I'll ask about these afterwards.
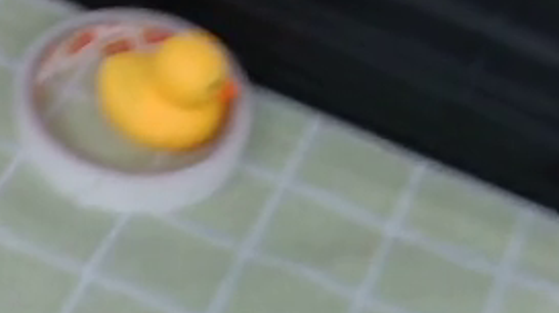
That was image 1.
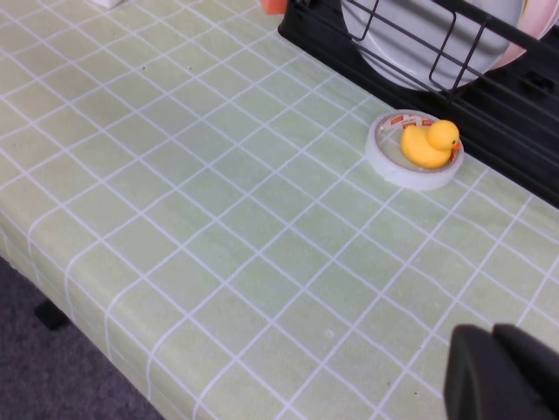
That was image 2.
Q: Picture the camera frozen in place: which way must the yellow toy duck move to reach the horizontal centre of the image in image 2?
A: left
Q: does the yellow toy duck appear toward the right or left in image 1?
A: left
